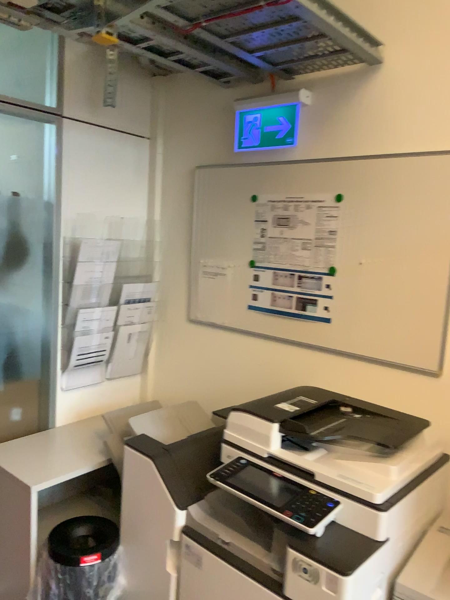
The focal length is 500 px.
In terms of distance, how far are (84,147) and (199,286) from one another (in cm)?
82

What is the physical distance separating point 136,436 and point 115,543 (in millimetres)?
493

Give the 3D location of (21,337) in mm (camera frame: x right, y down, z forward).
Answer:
(-908, 197, 2230)

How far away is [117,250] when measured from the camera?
2.46 m

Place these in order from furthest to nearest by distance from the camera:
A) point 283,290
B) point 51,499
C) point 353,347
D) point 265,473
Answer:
point 51,499 > point 283,290 > point 353,347 > point 265,473

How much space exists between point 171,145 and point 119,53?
47 cm

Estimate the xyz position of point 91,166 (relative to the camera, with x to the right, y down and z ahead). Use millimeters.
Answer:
(-617, -591, 2320)

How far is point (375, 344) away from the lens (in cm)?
183

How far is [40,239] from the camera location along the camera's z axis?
2.22m

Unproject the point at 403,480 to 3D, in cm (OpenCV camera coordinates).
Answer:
(53, 55, 146)

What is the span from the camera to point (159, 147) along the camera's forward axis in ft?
8.26

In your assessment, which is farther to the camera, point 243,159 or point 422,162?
point 243,159

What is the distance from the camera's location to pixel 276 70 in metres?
1.93

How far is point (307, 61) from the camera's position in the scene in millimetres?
1836

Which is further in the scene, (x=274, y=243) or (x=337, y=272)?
(x=274, y=243)

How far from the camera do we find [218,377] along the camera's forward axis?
2.35 metres

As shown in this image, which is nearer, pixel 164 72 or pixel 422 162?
pixel 422 162

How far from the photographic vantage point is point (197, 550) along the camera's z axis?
153 centimetres

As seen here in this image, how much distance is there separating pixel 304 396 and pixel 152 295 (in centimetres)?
108

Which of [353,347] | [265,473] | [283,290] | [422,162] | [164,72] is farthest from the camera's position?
[164,72]

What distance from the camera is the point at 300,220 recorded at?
2.00 meters

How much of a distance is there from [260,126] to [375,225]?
2.15 feet

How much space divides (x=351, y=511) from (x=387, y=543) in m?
0.16
